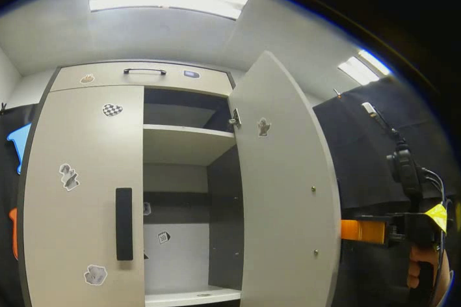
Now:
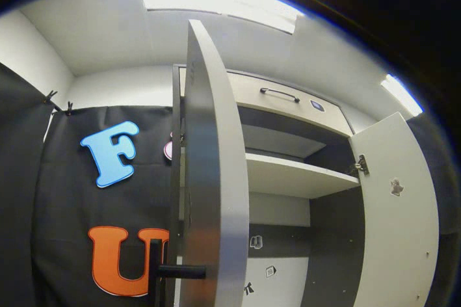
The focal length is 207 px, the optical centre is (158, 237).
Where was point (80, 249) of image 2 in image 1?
[3, 229]
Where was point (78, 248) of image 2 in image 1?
[1, 229]
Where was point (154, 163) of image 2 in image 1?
hidden
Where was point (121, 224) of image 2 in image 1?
hidden
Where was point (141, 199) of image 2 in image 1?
hidden
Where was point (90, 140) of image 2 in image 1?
[15, 134]
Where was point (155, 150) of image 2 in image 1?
hidden
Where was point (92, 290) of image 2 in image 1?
[14, 266]
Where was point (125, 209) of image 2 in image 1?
hidden
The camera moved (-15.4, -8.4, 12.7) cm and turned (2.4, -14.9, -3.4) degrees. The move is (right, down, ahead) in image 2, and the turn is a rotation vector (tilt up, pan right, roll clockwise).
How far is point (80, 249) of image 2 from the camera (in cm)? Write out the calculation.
Same point in image 1: (3, 229)
Lens distortion: too large to triangulate
Depth ≈ 61.5 cm
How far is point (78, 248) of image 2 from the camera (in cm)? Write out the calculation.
Same point in image 1: (1, 229)
Lens distortion: too large to triangulate
Depth ≈ 61.5 cm
